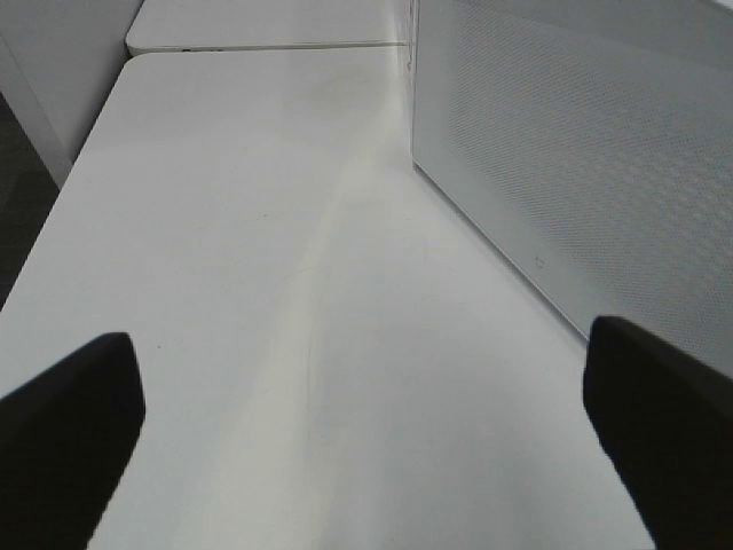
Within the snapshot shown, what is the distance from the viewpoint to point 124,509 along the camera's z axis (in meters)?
0.351

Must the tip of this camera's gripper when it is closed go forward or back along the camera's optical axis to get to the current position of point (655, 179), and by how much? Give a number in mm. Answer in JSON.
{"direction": "forward", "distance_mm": 173}

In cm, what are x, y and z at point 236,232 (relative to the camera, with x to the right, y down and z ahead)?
(-11.4, -1.6, 50.2)

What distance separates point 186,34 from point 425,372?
559 millimetres

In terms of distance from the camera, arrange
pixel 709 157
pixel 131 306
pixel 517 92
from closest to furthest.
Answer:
pixel 709 157 < pixel 517 92 < pixel 131 306

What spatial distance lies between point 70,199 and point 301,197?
0.722 feet

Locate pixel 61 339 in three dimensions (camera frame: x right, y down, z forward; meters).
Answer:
(-0.231, 0.068, 0.435)

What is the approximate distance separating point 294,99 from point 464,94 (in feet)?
0.875

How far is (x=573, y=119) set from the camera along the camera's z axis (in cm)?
33.0

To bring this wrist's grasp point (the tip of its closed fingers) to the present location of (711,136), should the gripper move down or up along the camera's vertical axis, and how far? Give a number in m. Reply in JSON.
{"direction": "up", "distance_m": 0.082}

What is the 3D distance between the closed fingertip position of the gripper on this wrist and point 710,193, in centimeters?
22.6

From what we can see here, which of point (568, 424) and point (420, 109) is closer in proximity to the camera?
point (568, 424)

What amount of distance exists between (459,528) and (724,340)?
179 mm

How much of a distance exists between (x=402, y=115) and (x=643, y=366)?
53.1 centimetres

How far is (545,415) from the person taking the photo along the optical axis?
0.379 meters

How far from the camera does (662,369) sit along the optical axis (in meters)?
0.096

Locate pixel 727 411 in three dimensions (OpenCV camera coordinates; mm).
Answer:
(52, 23, 82)

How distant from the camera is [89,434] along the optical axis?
0.333ft

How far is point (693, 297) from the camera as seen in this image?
0.302m

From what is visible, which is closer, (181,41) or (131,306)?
(131,306)

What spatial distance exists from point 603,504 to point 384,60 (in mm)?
521

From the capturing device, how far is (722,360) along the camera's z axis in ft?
0.981

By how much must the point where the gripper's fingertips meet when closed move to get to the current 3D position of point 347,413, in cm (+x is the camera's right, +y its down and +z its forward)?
(-1.1, 7.9, 26.4)

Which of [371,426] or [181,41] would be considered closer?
[371,426]

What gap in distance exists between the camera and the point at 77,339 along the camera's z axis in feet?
1.424

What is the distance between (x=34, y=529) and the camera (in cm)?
8.5

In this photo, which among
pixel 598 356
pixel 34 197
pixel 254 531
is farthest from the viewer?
pixel 34 197
